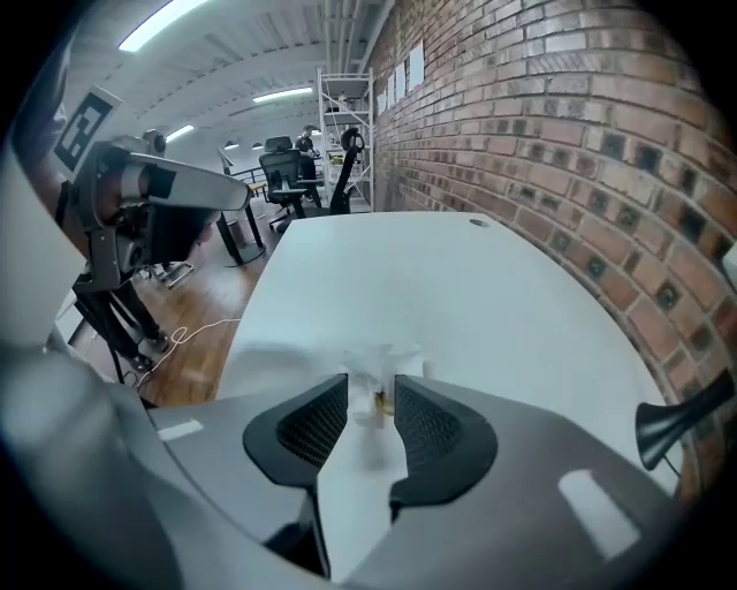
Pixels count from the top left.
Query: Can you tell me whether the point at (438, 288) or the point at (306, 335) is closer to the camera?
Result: The point at (306, 335)
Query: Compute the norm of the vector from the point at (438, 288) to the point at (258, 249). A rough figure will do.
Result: 222cm
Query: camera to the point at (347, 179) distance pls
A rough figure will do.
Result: 108cm
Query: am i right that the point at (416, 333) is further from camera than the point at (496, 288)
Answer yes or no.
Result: No
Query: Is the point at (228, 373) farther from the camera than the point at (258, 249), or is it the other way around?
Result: The point at (258, 249)
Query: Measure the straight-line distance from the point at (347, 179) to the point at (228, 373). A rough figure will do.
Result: 128cm
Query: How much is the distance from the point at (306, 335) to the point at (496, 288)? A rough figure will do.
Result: 26cm
